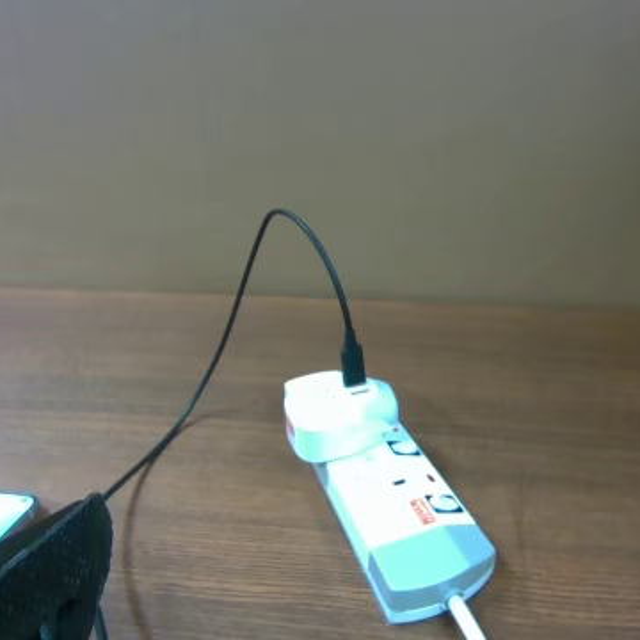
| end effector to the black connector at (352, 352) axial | 252 mm |
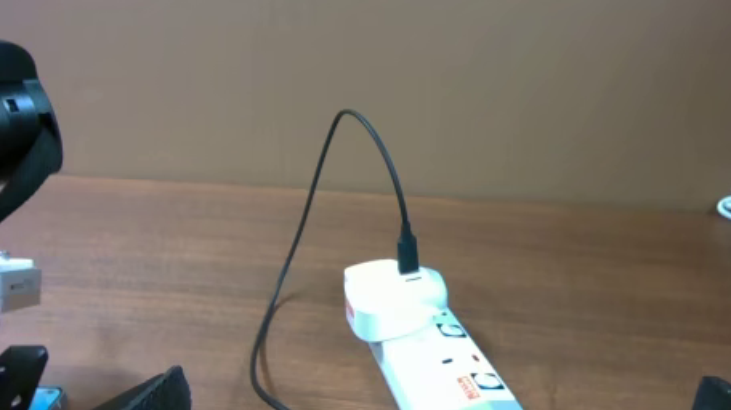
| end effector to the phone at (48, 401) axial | 165 mm |
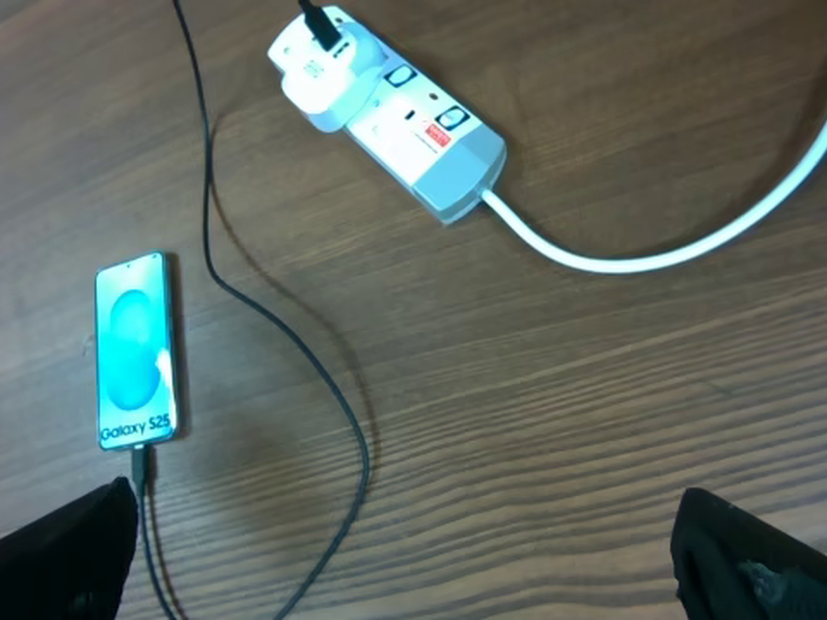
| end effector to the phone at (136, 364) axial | 289 mm |
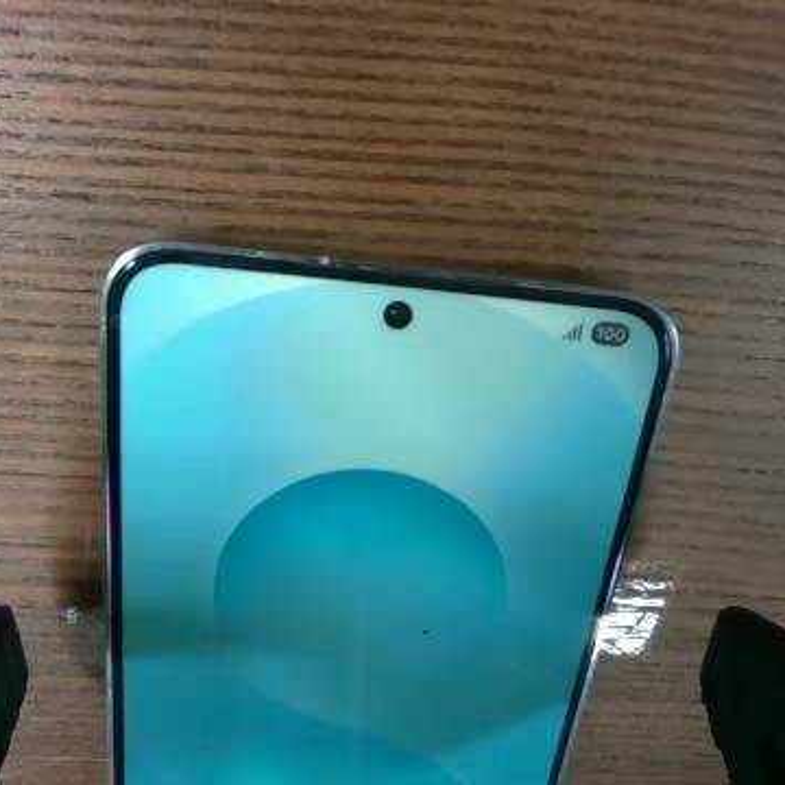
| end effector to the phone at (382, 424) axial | 9 mm |
